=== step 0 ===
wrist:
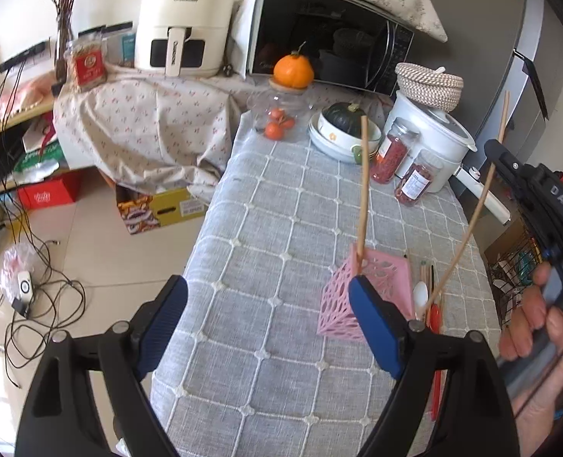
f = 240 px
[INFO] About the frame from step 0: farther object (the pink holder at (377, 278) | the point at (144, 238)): The point at (144, 238).
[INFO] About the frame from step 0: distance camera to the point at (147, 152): 50 cm.
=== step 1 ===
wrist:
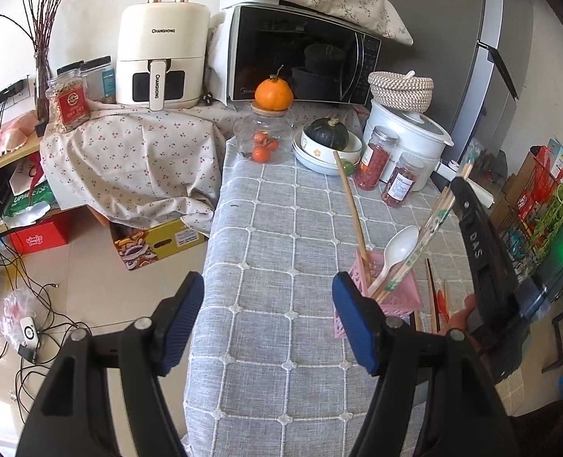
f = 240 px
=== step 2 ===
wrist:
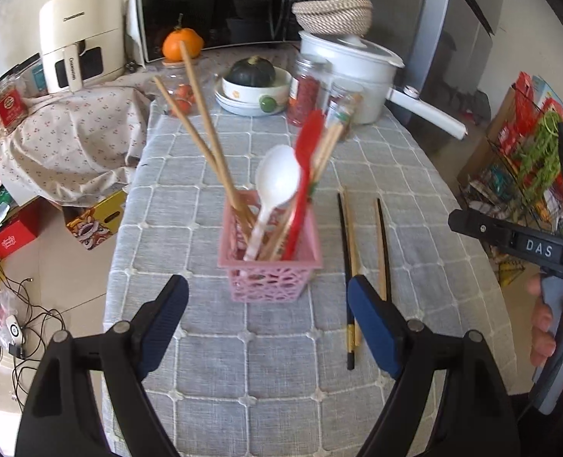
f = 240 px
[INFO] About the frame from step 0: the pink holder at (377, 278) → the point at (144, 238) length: 64 cm.
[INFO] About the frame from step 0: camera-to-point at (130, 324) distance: 7 cm.
